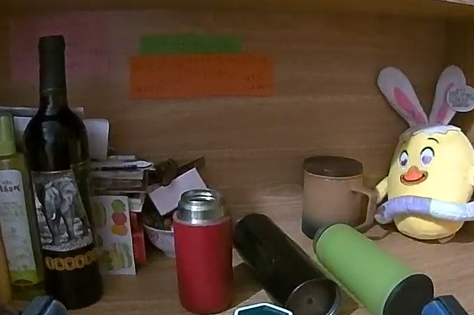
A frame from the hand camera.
Is the red flask narrow enough to be grasped by fingers that can open only to 140 mm? (Y/N) Answer: Y
which way does the red flask need to move to get to the yellow chick plush? left or right? Answer: right
Seen in the photo, is the dark wine bottle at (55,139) positioned left or right of the yellow chick plush? Answer: left
